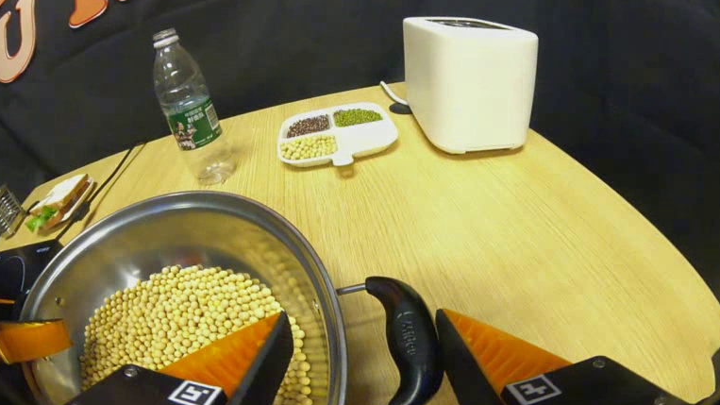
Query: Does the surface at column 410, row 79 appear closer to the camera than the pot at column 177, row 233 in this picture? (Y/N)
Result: N.
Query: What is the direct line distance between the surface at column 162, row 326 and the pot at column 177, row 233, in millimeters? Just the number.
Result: 93
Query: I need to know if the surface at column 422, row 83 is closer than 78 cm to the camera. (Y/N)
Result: Y.
